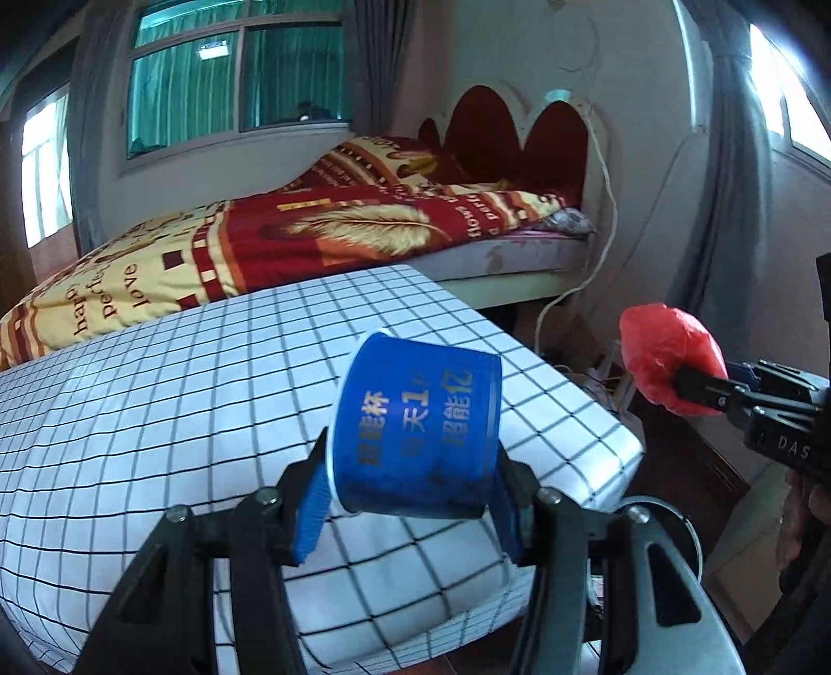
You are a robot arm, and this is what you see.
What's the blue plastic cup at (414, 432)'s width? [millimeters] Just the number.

52

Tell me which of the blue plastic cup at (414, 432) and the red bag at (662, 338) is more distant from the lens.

red bag

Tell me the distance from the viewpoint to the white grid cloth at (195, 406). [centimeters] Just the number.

28.2

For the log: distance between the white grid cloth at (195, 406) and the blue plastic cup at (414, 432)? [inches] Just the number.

11.7

